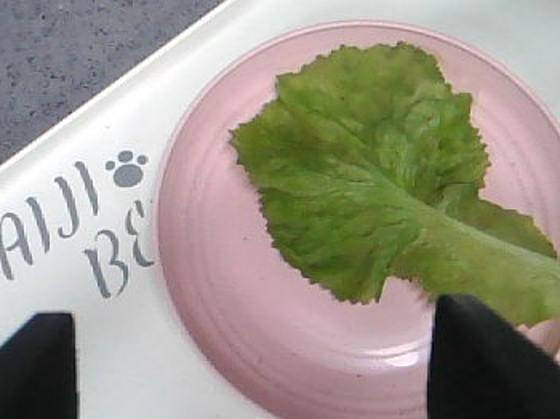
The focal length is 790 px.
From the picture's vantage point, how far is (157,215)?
37.1 centimetres

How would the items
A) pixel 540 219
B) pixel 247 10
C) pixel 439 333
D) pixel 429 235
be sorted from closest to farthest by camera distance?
pixel 439 333 < pixel 429 235 < pixel 540 219 < pixel 247 10

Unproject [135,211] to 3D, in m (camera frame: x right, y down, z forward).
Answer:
(-0.071, 0.001, 0.386)

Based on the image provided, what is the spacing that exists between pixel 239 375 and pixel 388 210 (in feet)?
0.324

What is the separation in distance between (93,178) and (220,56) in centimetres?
9.1

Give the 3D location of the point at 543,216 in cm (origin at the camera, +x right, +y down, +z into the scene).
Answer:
(12.4, 0.3, 38.3)

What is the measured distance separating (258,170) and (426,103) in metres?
0.086

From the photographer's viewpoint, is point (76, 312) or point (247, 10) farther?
point (247, 10)

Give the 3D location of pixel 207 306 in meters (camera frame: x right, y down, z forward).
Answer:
(-0.034, 0.045, 0.369)

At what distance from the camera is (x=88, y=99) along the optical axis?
404 mm

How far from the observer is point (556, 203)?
385mm

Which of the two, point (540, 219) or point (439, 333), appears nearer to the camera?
point (439, 333)

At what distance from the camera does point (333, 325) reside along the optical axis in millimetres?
373

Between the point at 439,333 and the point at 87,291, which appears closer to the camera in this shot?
the point at 439,333

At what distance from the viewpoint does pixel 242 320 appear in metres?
0.372

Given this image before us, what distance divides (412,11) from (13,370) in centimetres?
35.8

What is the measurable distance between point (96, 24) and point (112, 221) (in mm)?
112

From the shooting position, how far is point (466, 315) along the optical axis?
0.111 meters

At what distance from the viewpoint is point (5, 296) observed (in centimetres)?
37.3

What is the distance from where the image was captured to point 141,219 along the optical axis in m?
0.385

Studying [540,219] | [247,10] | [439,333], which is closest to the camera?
[439,333]

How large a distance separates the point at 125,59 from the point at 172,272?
12.2cm

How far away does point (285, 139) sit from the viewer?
374 millimetres
